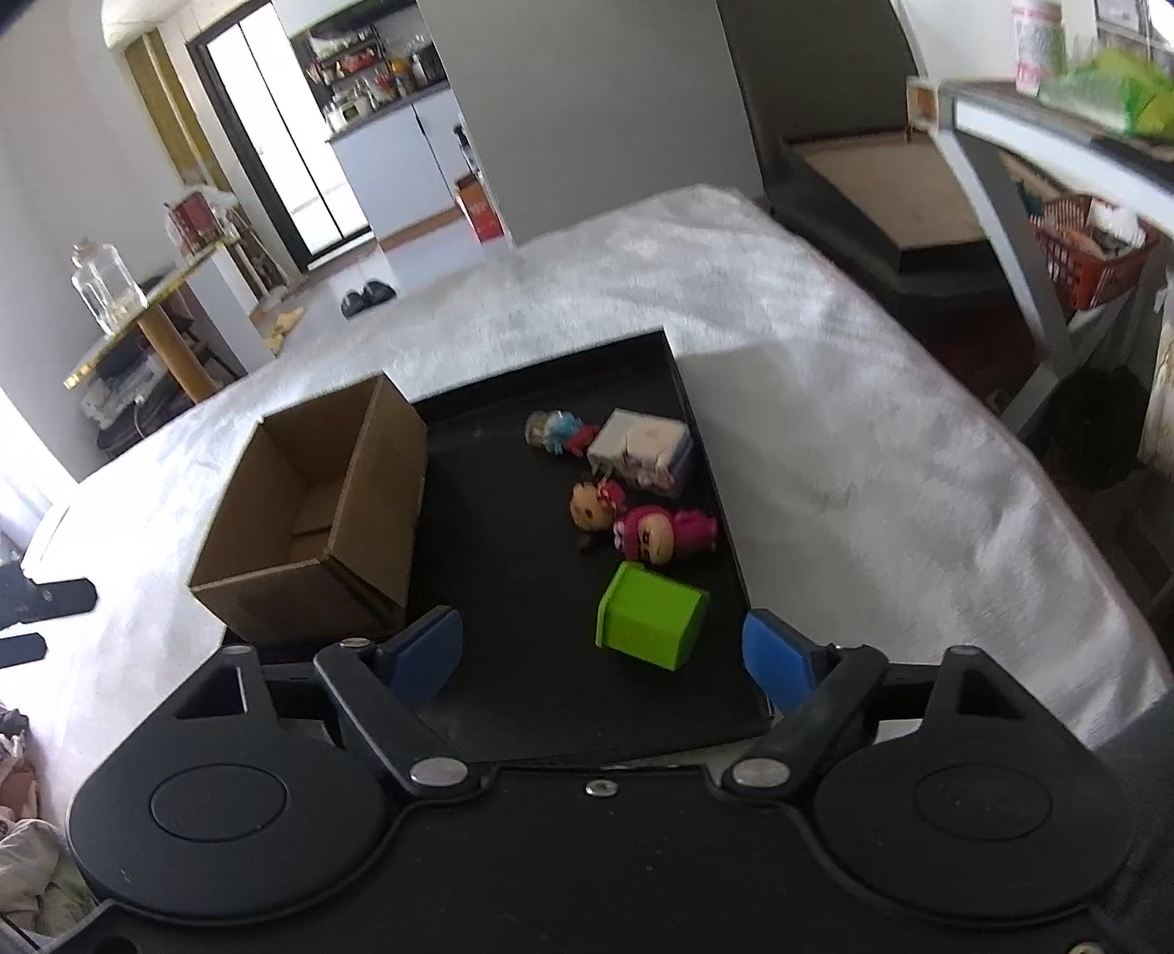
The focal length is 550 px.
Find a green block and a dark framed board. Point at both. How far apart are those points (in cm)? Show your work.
Green block: at (650, 617), depth ≈ 28.2 cm
Dark framed board: at (881, 191), depth ≈ 58.3 cm
Gap in the image plane ≈ 57.2 cm
Depth gap = 58.3 - 28.2 = 30.1 cm
Straight-line distance = sqrt(gap in the image plane^2 + depth gap^2) = sqrt(57.2^2 + 30.1^2) = 64.6 cm
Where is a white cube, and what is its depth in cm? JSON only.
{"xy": [643, 448], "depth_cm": 37.0}
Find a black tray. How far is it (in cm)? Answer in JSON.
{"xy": [514, 573], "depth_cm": 37.7}
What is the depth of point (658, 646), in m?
0.280
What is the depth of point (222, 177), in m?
2.444
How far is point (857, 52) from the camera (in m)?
0.677
